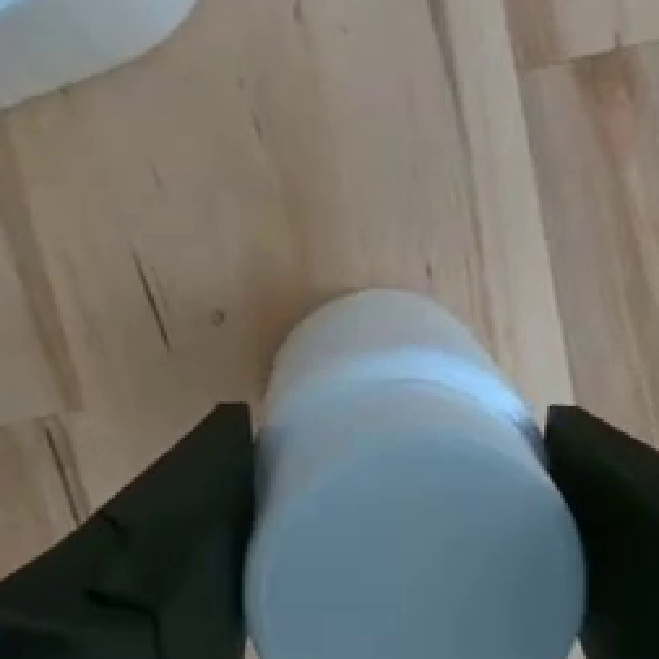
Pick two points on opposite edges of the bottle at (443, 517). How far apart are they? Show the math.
Physical size ≈ 3.1 cm
Edges: (256, 517), (571, 517)
Size in pixels = 571 - 256 = 315 px
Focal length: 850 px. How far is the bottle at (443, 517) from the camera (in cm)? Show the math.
Distance = focal length · physical size / size in pixels = 850 · 3.1 / 315 = 8.4 cm
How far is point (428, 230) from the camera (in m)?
0.15
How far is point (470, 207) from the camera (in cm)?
14.7
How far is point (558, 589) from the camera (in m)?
0.08
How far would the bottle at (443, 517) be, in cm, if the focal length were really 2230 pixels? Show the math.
Distance = focal length · physical size / size in pixels = 2230 · 3.1 / 315 = 21.9 cm
